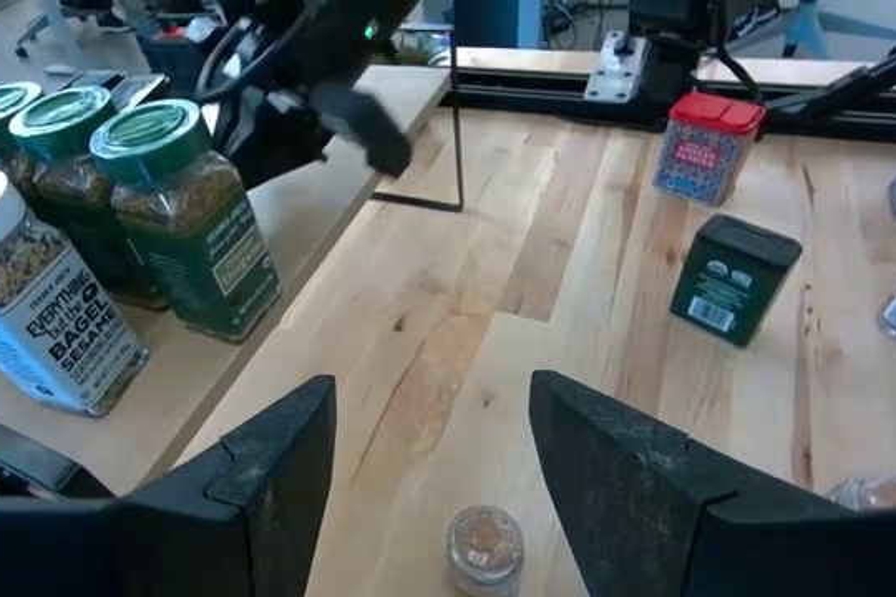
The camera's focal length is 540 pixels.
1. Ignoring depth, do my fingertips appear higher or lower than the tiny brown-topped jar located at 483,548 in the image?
Higher.
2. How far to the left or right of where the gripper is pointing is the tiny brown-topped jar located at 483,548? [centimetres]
4.3 cm right.
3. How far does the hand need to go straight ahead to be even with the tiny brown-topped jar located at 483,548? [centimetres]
Approx. 11.5 cm.
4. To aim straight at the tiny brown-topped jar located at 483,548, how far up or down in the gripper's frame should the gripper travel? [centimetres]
15.3 cm down.
